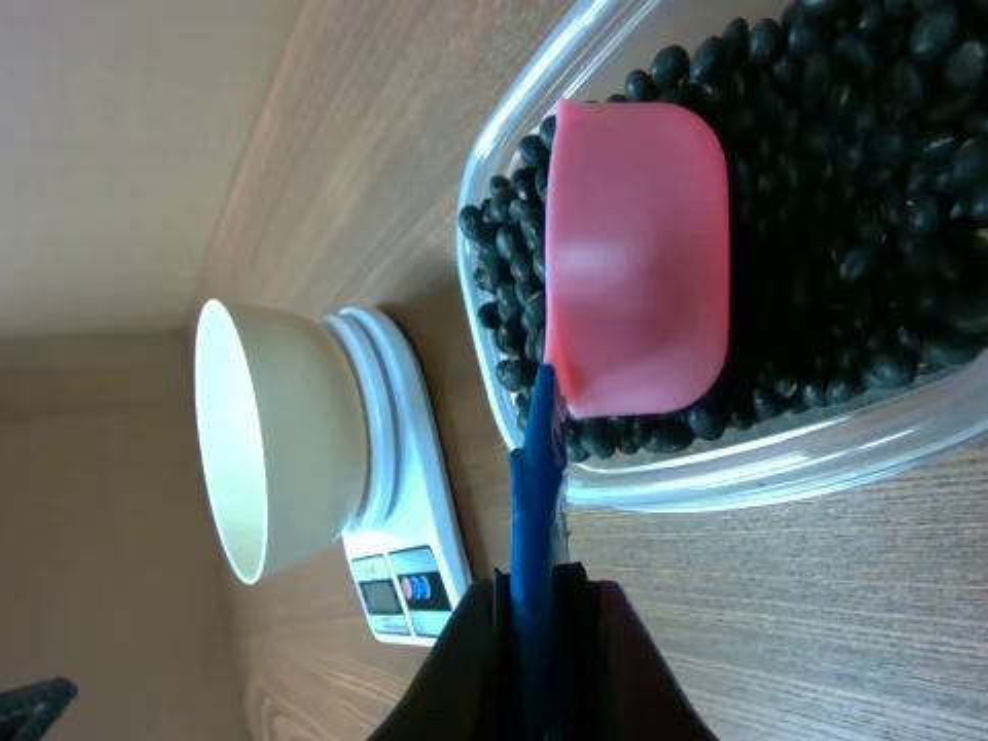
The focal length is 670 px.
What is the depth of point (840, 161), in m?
0.155
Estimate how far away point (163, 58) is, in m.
0.524
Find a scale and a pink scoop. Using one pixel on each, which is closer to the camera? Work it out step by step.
Scale: pixel (404, 548), depth ≈ 40.1 cm
Pink scoop: pixel (637, 278), depth ≈ 12.4 cm
Comparison: 12.4 < 40.1
Answer: pink scoop
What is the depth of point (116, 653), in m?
0.940
